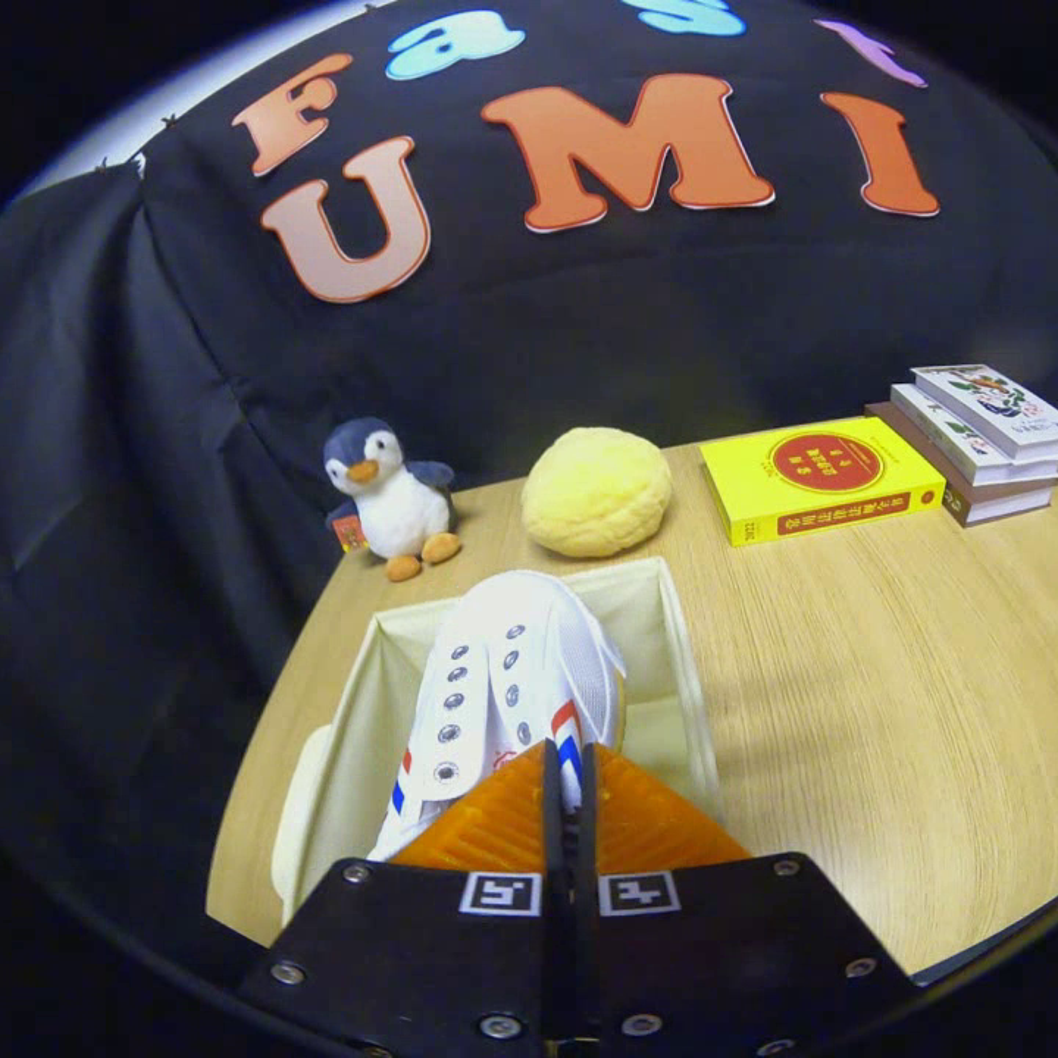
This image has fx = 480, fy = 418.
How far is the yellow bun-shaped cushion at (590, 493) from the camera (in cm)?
50.2
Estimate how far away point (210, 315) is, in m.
0.640
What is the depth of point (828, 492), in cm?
45.9
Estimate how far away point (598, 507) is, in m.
0.477
